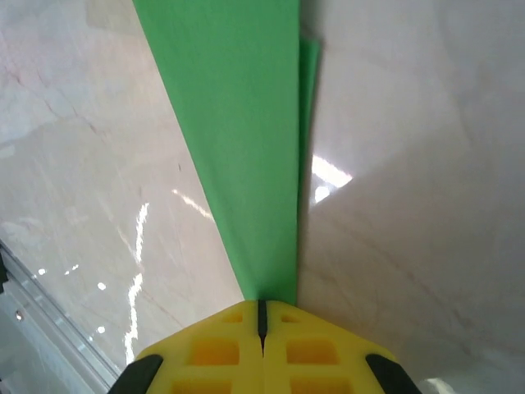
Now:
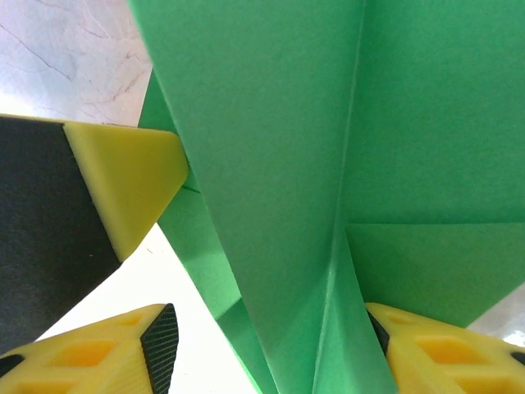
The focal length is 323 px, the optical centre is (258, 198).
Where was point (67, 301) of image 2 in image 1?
moved
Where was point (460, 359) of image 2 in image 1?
on the gripper
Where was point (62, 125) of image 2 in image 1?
moved
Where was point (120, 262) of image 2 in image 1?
moved
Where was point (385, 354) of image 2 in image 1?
on the gripper
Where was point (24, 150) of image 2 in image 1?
out of view
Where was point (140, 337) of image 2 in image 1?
on the gripper
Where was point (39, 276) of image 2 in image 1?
out of view
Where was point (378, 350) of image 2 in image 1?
on the gripper
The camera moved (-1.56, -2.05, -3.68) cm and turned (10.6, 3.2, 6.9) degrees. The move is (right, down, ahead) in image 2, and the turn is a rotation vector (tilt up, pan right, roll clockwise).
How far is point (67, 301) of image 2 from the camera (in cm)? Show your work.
Match in image 1: it moved, so can't triangulate
Depth by eye ≈ 7.4 cm
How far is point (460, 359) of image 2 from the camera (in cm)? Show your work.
Match in image 1: it moves with the camera, so can't triangulate
Depth by eye ≈ 6.7 cm
